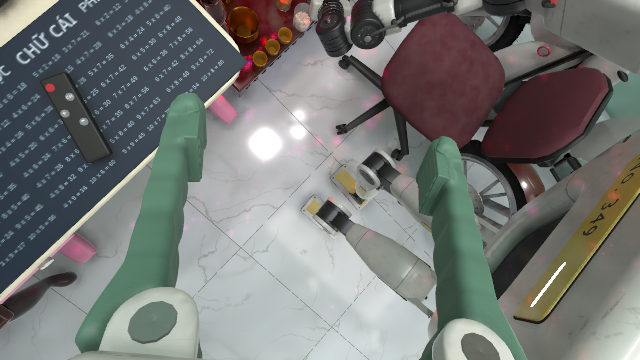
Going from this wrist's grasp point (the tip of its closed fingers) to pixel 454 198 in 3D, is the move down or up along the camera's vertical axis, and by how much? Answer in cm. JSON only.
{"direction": "down", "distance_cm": 3.1}

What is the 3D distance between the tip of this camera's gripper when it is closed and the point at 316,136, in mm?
1263

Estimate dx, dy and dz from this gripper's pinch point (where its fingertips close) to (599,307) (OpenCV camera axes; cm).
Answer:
(17.8, 10.4, 1.5)

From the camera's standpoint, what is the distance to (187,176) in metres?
0.138

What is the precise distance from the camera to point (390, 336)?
1.556 m

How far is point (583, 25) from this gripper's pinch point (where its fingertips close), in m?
0.508

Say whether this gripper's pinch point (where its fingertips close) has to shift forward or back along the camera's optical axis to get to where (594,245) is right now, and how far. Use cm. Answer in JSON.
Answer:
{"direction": "forward", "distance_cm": 7.0}

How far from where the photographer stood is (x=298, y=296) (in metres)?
1.436

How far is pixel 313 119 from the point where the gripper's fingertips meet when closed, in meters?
1.271

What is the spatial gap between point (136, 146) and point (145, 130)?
0.113 ft

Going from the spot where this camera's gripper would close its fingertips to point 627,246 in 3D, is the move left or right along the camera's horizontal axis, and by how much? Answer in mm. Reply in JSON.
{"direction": "right", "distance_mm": 217}

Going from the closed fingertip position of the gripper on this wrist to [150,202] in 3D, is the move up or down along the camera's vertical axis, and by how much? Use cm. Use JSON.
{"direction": "down", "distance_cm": 3.0}

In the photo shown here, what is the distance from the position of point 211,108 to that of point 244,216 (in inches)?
19.27

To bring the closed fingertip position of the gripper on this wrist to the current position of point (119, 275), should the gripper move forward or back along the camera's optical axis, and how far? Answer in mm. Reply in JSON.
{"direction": "back", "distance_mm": 100}

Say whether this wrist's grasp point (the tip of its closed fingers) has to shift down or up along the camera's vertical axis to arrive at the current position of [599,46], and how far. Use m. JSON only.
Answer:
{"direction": "up", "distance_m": 0.170}

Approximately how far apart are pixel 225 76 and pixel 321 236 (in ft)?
3.262

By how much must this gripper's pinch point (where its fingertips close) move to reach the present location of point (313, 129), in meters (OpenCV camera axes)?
(-0.030, -0.215, 1.245)

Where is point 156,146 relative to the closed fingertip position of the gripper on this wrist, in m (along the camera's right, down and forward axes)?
(-0.313, -0.041, 0.402)

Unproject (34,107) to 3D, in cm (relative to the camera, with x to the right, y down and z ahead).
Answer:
(-50.3, -12.8, 53.0)

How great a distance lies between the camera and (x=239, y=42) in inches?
46.90
